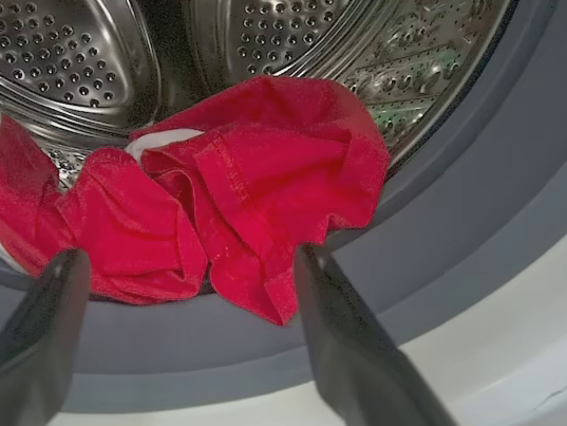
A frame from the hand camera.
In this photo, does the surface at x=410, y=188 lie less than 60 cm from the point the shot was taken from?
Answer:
Yep
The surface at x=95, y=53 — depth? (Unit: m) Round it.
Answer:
The range from the camera to the surface at x=95, y=53 is 0.49 m.
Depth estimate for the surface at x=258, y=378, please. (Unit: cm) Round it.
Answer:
Relative to the camera, the surface at x=258, y=378 sits at a depth of 23 cm.
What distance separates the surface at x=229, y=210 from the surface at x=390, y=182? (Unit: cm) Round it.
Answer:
Taking depth into account, the surface at x=229, y=210 and the surface at x=390, y=182 are 8 cm apart.
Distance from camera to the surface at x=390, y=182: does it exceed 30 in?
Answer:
Nope
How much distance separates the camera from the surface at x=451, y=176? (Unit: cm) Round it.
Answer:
The estimated depth of the surface at x=451, y=176 from the camera is 24 cm.
